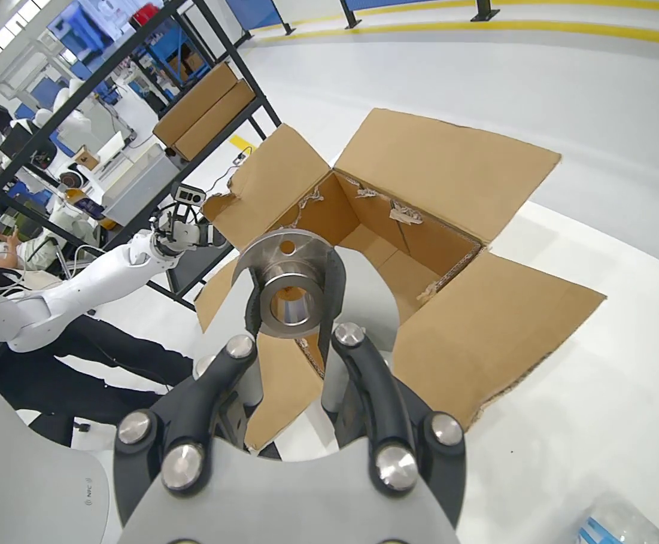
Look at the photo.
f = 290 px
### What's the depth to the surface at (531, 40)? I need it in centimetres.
Around 155.2cm.

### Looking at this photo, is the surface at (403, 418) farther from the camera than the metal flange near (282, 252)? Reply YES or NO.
NO.

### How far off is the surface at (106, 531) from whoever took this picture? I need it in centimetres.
Around 37.9cm.

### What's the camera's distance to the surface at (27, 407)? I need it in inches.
Around 28.7in.

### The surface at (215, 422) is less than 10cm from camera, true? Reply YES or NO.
YES.

